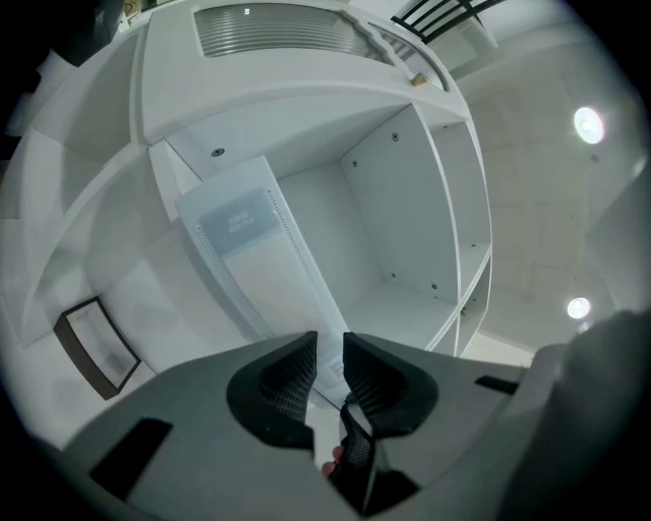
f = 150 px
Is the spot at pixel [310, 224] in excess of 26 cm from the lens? yes
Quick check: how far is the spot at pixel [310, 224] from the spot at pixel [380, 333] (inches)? approx. 11.6 in
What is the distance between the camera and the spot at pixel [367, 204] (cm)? approx. 36.5 cm
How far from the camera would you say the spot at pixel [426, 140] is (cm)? approx. 17.5 cm
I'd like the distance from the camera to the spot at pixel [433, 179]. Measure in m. approx. 0.202 m
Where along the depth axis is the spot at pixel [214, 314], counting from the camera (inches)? approx. 11.6 in
